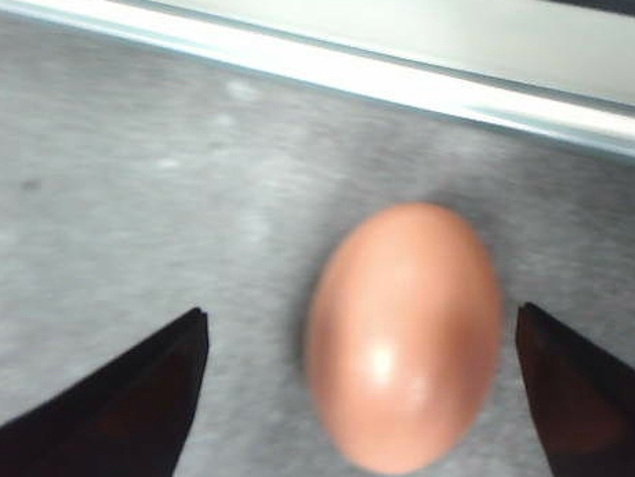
**Question:** How wide is the egg, for grasping purposes, in millimeters?
**Answer:** 45 millimeters.

